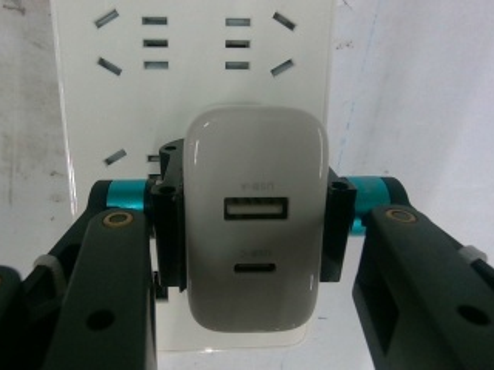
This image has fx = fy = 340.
Is the white charger thinner than 0.07 m in width? Reply YES or NO.
YES
What should the robot do to move the power strip located at (161, 57) to where the white charger located at (257, 150) is? Give the distances along the camera's left/right, up/down and forward/back.
0.027 m to the right, then 0.031 m down, then 0.022 m back
